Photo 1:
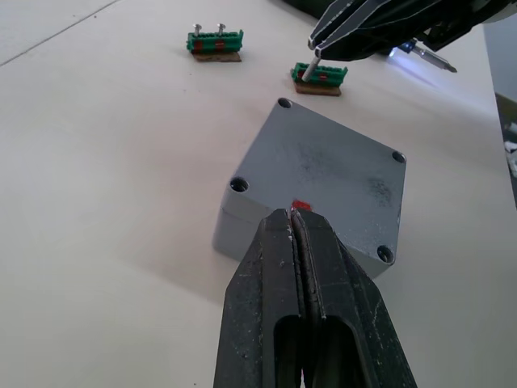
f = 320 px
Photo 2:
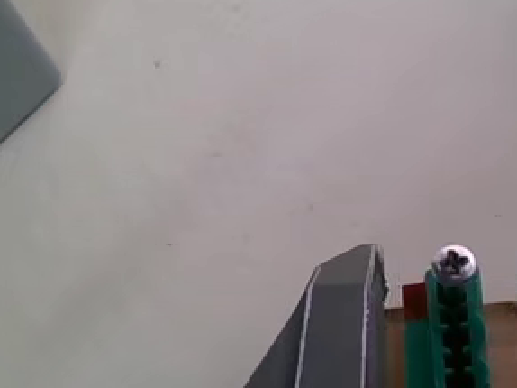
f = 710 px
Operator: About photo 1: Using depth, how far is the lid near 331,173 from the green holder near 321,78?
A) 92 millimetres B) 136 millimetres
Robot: B)
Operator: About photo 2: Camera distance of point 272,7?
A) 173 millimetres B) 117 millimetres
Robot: A)
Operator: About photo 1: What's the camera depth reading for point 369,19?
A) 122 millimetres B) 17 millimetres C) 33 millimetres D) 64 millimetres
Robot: A)
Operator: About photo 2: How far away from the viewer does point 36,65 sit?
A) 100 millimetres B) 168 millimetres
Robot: B)
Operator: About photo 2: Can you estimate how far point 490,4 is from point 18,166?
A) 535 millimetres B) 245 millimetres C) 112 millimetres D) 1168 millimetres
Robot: C)
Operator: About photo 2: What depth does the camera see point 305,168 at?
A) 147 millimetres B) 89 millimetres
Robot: A)
